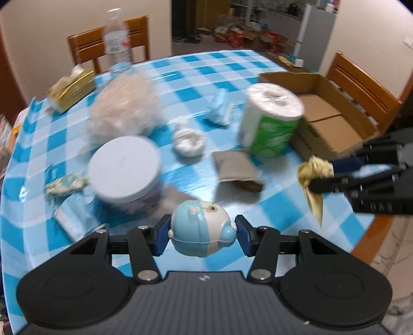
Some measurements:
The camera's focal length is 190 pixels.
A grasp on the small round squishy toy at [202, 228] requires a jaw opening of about 5 cm.
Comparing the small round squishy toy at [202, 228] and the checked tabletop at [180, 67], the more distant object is the checked tabletop.
